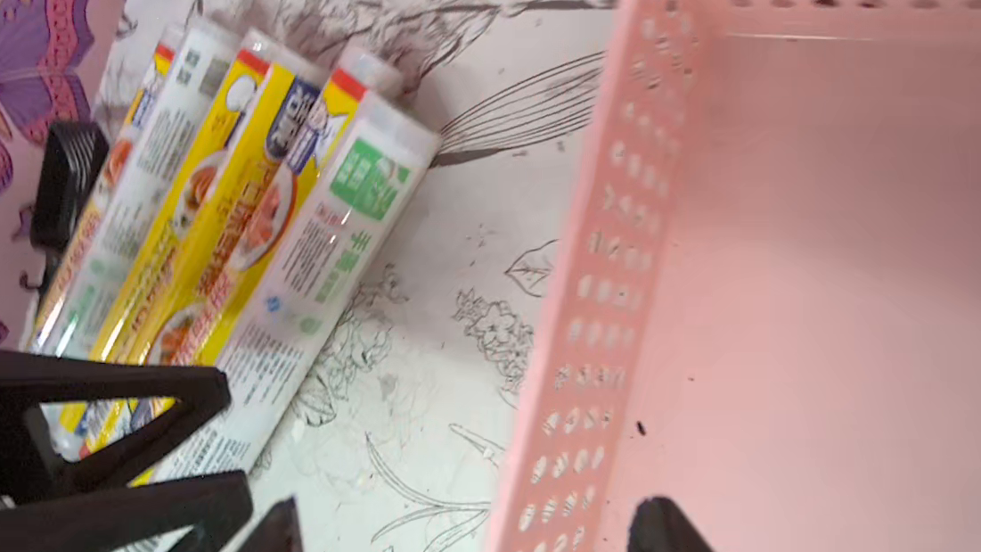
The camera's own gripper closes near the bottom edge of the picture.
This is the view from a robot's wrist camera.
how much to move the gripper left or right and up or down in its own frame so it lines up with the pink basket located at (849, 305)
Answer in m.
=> right: 0.135, down: 0.042
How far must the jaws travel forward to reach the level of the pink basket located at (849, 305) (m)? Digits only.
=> 0.115
